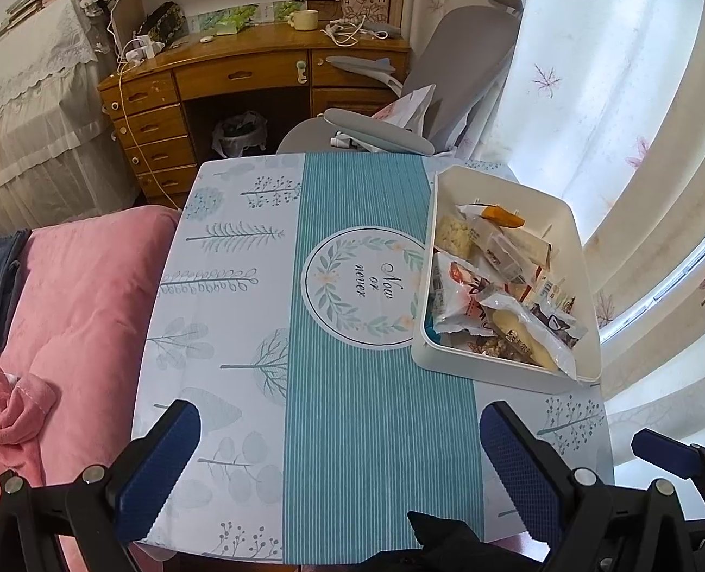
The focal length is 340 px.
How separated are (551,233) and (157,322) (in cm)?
66.3

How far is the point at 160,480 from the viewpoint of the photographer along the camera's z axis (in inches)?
2.92

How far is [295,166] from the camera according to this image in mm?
605

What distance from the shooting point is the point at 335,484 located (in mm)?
321

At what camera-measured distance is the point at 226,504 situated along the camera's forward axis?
0.971ft

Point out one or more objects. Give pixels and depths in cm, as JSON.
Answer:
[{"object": "wooden desk", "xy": [252, 67], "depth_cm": 96.4}, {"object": "white plastic bin", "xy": [559, 234], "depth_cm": 49.6}, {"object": "pink bed", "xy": [83, 294], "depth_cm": 57.0}, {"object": "grey chair", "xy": [453, 77], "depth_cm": 67.7}, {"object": "small table", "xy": [355, 430], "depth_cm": 35.8}]

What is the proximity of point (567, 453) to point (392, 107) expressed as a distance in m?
0.892

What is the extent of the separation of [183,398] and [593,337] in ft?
1.748

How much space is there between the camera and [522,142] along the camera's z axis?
1.952 ft

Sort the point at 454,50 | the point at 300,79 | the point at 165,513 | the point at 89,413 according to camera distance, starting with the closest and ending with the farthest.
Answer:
the point at 165,513, the point at 89,413, the point at 454,50, the point at 300,79

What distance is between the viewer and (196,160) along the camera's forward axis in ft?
4.159

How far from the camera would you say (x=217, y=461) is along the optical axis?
32.3 centimetres

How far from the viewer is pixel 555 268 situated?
0.494 m

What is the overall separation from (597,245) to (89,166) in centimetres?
168.3

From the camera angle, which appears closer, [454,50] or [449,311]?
[449,311]

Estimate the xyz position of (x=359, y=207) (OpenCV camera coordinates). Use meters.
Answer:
(0.012, -0.132, 0.551)

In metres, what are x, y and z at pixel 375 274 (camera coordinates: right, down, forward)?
(0.032, -0.017, 0.478)

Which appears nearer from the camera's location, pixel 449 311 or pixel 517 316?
pixel 517 316
